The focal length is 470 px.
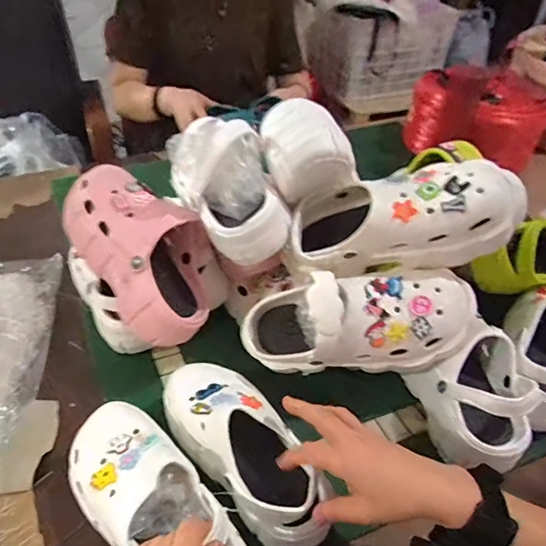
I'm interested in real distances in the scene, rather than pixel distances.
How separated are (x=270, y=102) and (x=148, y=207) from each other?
0.597 meters

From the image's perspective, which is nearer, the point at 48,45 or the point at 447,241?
the point at 447,241

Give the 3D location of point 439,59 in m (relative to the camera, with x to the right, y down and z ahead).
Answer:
(0.802, -1.014, 2.509)

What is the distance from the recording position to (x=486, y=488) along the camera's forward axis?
0.393m

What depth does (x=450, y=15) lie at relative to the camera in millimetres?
2487

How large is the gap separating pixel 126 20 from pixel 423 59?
1658 mm

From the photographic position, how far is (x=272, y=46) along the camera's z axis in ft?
4.249

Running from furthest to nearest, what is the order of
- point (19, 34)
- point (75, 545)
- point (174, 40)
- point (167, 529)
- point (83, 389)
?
1. point (19, 34)
2. point (174, 40)
3. point (83, 389)
4. point (75, 545)
5. point (167, 529)

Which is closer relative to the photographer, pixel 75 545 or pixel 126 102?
pixel 75 545

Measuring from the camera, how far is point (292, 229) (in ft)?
1.890

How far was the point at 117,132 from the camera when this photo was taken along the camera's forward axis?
1.310 meters

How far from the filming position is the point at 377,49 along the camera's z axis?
95.65 inches

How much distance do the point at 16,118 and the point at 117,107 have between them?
0.294 meters

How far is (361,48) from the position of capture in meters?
2.430

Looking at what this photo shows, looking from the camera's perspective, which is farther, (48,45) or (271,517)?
(48,45)

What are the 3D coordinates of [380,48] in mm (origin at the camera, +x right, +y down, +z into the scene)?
(495, -1036, 2419)

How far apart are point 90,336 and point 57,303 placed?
0.280ft

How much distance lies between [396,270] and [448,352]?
0.376 feet

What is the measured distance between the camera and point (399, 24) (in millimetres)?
2340

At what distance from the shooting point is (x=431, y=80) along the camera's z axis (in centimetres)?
112.3

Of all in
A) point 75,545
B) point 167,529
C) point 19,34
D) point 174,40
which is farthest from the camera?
point 19,34

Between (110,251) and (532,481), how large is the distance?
0.601 meters

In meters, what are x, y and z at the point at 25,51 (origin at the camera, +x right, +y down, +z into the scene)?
(-0.693, -0.605, 1.374)
